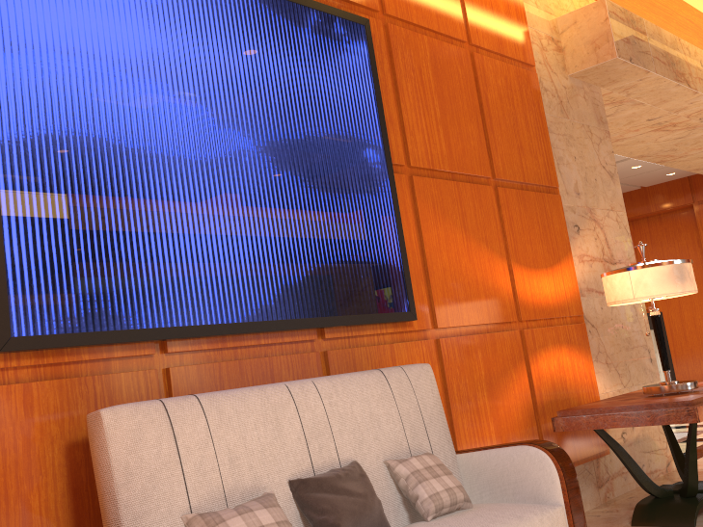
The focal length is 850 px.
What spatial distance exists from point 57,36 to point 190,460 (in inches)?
55.7

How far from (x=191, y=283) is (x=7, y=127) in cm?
80

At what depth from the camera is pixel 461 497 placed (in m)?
3.10

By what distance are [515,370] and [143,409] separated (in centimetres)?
255

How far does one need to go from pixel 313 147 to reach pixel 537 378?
1962 mm

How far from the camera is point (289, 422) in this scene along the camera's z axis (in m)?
2.84

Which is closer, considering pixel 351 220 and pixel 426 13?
pixel 351 220

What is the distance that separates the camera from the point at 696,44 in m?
8.32

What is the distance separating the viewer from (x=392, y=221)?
12.8 ft

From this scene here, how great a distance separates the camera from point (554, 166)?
5.39m

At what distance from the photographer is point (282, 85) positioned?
3498 millimetres

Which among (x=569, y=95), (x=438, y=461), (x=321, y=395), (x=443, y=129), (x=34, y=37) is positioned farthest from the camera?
(x=569, y=95)

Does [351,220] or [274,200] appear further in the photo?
[351,220]

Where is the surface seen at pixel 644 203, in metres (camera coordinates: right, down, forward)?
(4.43, -0.91, 13.21)

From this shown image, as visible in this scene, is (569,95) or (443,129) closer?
(443,129)

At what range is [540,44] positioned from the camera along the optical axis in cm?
571

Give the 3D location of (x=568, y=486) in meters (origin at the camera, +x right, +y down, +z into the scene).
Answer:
(0.79, 0.81, 3.20)

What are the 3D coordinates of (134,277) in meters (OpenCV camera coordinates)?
(-0.71, 0.05, 2.76)

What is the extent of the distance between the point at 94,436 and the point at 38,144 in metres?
0.91

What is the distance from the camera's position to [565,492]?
320cm

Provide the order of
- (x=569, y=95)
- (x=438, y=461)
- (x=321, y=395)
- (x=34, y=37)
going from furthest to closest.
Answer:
(x=569, y=95) → (x=438, y=461) → (x=321, y=395) → (x=34, y=37)

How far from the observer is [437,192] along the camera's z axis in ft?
14.2

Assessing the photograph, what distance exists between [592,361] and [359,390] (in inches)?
99.0
